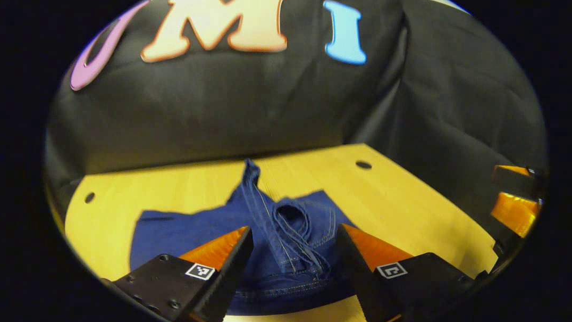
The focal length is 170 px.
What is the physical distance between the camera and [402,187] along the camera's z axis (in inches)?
15.34

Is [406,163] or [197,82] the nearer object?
[197,82]

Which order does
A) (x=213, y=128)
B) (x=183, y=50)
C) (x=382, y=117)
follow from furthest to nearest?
(x=382, y=117), (x=213, y=128), (x=183, y=50)

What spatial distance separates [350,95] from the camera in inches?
19.34

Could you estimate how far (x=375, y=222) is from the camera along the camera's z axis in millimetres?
288

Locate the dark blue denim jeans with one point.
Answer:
(188,229)

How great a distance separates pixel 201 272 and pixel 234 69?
0.42m

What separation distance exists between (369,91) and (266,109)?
1.239 feet

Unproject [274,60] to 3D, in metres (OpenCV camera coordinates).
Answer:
(-0.032, -0.281, 0.354)

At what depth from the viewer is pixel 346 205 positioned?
33.6 cm

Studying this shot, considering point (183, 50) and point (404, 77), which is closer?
point (183, 50)

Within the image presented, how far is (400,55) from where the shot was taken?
434 millimetres

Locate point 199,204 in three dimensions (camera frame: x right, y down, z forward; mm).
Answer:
(-183, 103, 313)

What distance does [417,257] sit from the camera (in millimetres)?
61

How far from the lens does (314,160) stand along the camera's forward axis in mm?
502

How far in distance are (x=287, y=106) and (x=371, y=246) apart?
16.59 inches

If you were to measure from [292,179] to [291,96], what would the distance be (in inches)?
9.80

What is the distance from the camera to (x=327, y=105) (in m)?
0.48

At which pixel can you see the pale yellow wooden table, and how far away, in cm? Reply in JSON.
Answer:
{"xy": [412, 205], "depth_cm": 32.2}
